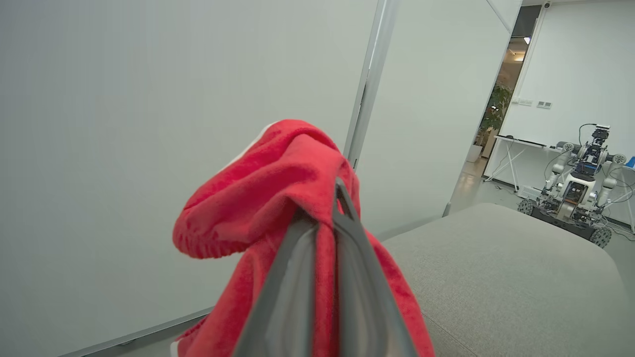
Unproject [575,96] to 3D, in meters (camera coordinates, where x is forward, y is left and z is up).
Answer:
(2.922, -3.276, 0.938)

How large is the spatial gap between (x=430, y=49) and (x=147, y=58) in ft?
2.79

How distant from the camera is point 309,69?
1.886 feet

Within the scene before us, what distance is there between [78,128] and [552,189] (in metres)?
2.99

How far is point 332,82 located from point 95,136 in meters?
0.51

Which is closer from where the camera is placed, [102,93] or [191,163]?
[102,93]

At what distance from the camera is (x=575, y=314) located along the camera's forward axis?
0.45 meters

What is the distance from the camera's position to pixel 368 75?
71.1 cm

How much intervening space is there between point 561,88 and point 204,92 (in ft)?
14.44

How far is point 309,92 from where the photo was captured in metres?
0.60

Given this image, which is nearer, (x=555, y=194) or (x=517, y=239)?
(x=517, y=239)

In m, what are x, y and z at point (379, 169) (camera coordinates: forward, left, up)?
(0.910, -0.230, 0.002)

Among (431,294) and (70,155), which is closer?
(70,155)

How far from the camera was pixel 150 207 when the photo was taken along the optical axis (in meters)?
0.46

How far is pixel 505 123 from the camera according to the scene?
3.70 metres

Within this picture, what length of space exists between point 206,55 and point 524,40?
4.75 metres

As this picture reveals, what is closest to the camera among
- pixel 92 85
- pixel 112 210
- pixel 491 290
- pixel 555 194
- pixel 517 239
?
pixel 92 85

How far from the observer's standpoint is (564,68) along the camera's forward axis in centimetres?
300.9

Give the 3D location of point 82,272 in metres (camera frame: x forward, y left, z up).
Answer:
(0.421, 0.438, -0.191)

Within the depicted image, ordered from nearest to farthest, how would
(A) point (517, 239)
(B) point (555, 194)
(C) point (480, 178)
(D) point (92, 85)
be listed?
(D) point (92, 85) → (A) point (517, 239) → (B) point (555, 194) → (C) point (480, 178)

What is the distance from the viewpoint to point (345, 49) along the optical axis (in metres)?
0.62

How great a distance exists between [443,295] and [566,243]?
720 mm

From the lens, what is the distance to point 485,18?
100.9 cm
